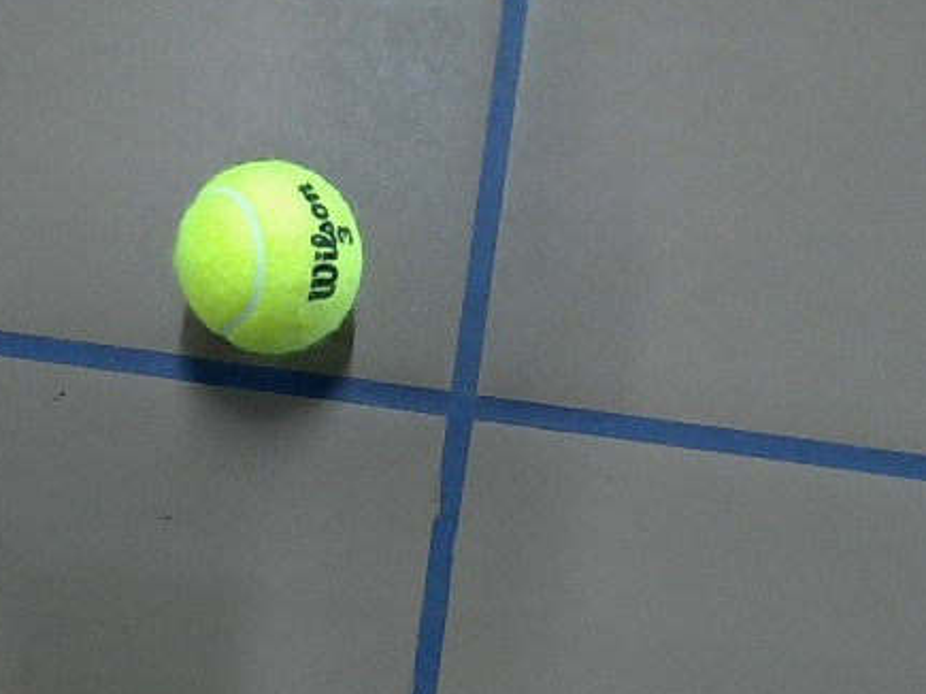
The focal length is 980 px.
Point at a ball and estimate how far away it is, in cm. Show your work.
Location: (269, 237)
Edges: (191, 203), (351, 309)
Apparent size = √((351 − 191)² + (309 − 203)²) = 192 px
True size ≈ 6.6 cm
Distance = focal length × true size ÷ apparent size = 980 × 6.6 ÷ 192 = 33.7 cm
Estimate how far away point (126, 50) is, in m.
0.40
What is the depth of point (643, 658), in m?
0.39
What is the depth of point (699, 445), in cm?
39.1
